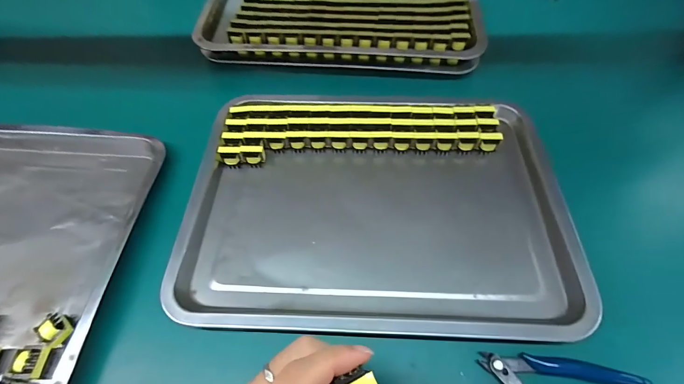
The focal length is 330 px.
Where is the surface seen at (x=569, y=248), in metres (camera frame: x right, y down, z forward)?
(0.209, 0.051, 0.305)

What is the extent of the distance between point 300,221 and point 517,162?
255mm

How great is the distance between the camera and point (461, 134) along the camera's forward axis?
375 millimetres

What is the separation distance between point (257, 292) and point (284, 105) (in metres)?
0.222

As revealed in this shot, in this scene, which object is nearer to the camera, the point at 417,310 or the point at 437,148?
the point at 417,310

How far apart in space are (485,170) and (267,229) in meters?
0.254

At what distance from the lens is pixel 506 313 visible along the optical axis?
11.48 inches

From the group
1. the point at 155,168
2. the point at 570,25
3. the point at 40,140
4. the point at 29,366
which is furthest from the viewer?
the point at 570,25

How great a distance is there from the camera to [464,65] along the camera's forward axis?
0.466 metres

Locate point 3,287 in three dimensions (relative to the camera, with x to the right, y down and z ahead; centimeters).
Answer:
(-32.4, 9.1, 31.9)

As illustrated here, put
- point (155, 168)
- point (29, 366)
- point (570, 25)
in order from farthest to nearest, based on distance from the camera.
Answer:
point (570, 25), point (155, 168), point (29, 366)

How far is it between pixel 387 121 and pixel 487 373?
0.269 metres

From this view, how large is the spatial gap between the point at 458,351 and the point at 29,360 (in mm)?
351

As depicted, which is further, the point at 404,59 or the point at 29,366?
the point at 404,59

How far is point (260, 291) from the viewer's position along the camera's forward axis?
1.026 ft

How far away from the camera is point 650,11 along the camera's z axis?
53.4 centimetres

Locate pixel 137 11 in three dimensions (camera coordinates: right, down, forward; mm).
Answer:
(-523, -464, 854)

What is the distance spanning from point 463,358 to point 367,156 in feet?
0.750

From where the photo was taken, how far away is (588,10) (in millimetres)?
559

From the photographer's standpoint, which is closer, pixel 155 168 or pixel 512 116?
pixel 155 168

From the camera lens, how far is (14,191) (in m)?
0.375

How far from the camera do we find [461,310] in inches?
11.65

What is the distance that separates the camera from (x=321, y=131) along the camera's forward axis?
391mm
